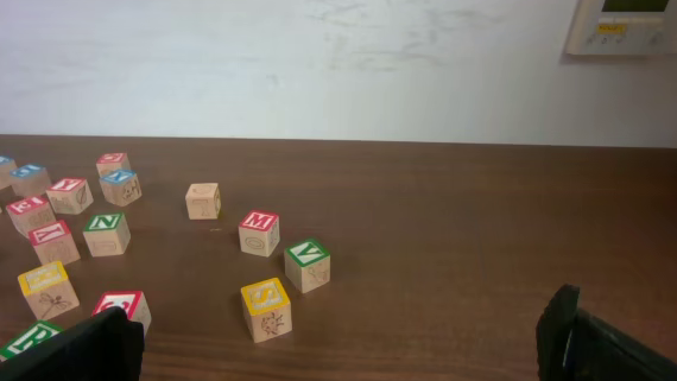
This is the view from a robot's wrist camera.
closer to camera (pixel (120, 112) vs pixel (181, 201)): pixel (181, 201)
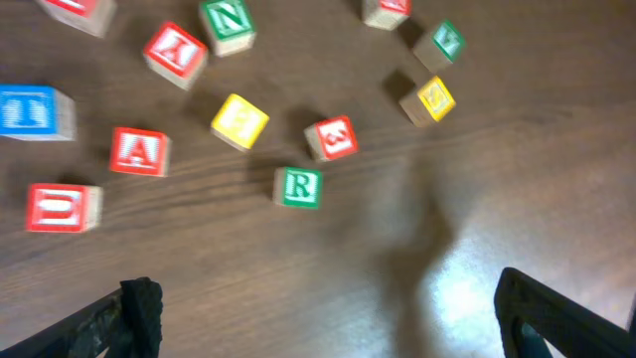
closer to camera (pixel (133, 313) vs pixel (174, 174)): pixel (133, 313)
